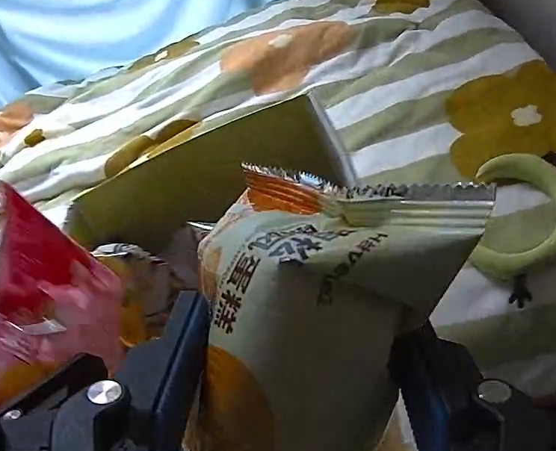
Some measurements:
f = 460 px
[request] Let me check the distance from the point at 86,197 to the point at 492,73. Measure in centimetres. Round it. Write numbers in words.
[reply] sixty-seven centimetres
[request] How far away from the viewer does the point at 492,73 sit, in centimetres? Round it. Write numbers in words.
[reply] seventy-one centimetres
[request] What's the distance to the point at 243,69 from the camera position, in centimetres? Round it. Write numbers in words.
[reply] ninety-four centimetres
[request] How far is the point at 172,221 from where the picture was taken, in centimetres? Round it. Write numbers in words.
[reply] forty-two centimetres
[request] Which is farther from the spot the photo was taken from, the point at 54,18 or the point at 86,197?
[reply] the point at 54,18
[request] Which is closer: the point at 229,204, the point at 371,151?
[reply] the point at 229,204
